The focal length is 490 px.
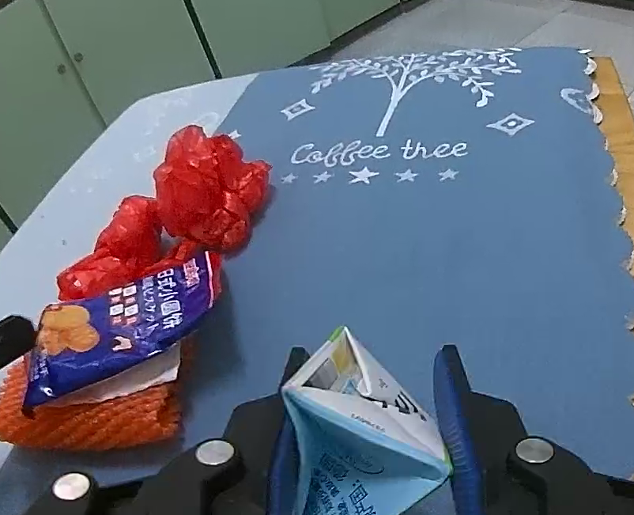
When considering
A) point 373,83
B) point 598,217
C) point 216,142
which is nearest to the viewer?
point 598,217

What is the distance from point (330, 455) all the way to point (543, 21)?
1.961 m

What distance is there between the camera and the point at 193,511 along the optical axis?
0.211ft

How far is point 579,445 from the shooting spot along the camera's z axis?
0.160 meters

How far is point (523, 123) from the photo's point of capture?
0.305 metres

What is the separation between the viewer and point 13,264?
1.319 feet

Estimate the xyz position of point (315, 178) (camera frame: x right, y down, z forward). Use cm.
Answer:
(-0.1, -5.4, 33.3)

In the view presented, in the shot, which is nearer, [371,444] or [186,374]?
[371,444]

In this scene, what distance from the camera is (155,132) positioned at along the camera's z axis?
19.07 inches

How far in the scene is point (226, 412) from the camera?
22.2cm

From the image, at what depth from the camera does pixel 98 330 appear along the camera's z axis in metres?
0.228

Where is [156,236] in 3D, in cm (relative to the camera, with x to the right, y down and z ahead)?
(-10.6, -1.3, 30.7)

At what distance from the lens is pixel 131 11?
1307 mm

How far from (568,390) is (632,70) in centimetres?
146.8

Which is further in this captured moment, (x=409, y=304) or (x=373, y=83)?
(x=373, y=83)

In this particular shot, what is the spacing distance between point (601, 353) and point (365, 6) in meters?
1.969

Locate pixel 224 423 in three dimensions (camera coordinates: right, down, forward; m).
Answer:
(-0.045, 0.078, 0.218)

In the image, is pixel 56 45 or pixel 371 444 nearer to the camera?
pixel 371 444

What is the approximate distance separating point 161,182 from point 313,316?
12.3cm

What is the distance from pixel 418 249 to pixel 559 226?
78mm

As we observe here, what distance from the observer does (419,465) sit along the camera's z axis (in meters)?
0.085

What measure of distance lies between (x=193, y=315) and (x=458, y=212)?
0.507 ft

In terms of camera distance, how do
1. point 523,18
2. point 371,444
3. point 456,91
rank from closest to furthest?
point 371,444 → point 456,91 → point 523,18
